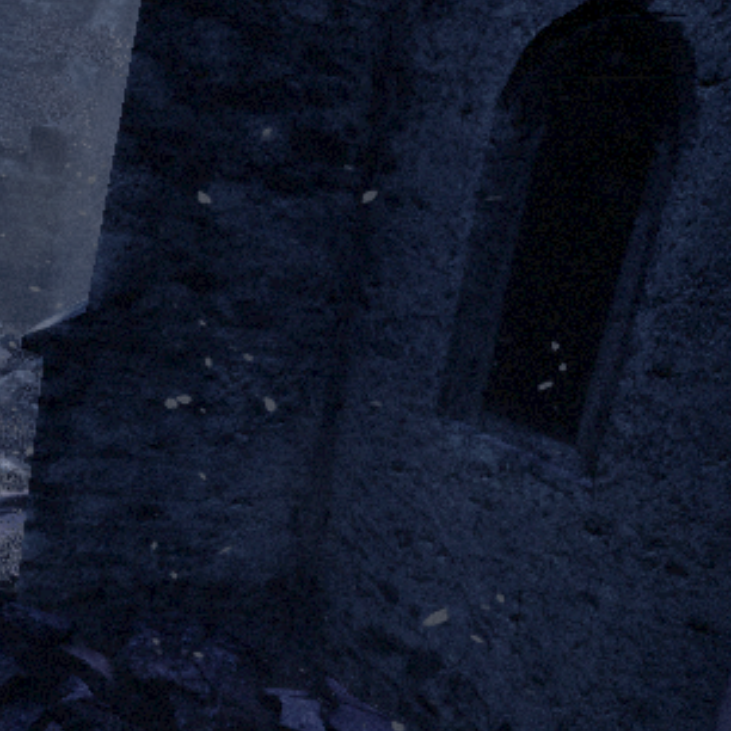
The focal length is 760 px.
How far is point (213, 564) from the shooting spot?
14.3 feet

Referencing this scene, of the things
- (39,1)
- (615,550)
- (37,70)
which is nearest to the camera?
(615,550)

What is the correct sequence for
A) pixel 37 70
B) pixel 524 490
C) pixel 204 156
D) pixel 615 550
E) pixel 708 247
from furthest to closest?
1. pixel 37 70
2. pixel 204 156
3. pixel 524 490
4. pixel 615 550
5. pixel 708 247

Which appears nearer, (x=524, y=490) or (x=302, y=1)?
(x=524, y=490)

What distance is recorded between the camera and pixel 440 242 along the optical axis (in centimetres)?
379

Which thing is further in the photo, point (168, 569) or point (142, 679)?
point (168, 569)

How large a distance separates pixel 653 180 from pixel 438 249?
113 centimetres

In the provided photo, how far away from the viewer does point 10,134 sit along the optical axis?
1282cm

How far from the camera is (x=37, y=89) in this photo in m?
12.9

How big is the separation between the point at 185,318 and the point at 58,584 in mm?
1492

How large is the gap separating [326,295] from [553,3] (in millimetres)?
1786

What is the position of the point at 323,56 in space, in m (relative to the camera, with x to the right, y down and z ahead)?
(-0.16, -1.48, 3.95)

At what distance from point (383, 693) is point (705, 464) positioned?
2.29 meters

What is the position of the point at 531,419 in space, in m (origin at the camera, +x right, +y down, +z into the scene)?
(0.77, 0.25, 3.43)

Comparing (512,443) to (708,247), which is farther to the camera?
(512,443)

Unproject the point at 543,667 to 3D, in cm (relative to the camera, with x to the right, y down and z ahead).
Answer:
(79, 134, 321)

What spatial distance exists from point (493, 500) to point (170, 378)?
1.74m

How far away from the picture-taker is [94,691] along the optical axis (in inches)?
152

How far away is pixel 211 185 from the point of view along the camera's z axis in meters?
3.93

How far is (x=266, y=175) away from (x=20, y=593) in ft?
7.87

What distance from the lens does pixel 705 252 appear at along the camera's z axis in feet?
8.81

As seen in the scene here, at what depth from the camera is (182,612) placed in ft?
14.3

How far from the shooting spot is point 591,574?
9.93ft
